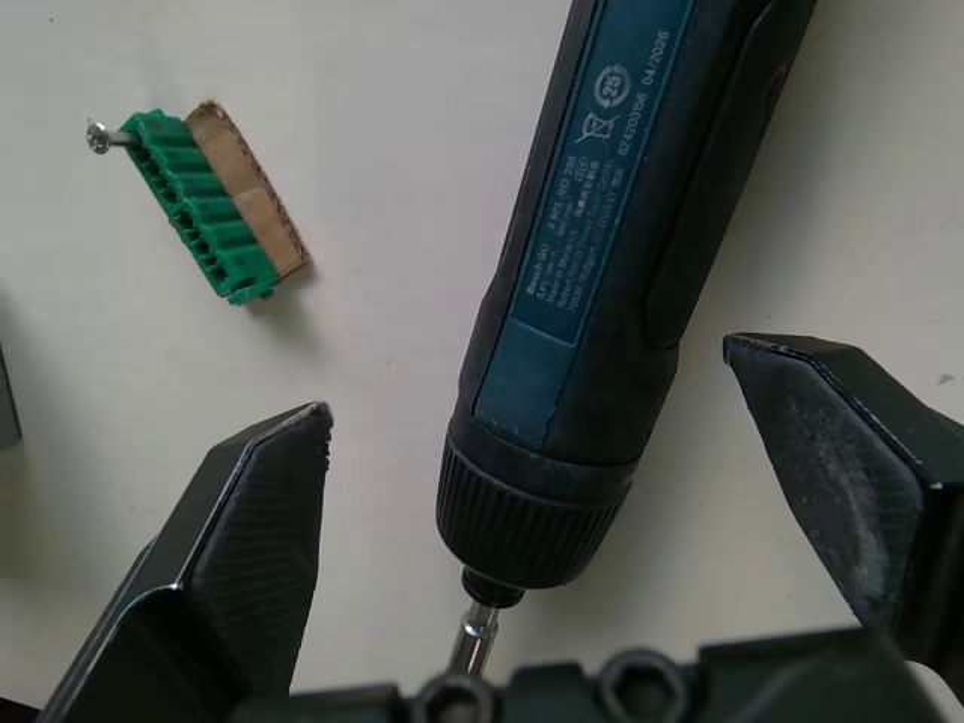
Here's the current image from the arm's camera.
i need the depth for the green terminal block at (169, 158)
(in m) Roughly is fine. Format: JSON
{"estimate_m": 0.12}
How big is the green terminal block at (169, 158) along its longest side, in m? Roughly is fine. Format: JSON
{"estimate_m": 0.04}
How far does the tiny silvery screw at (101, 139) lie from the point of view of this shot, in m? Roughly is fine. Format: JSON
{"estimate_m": 0.12}
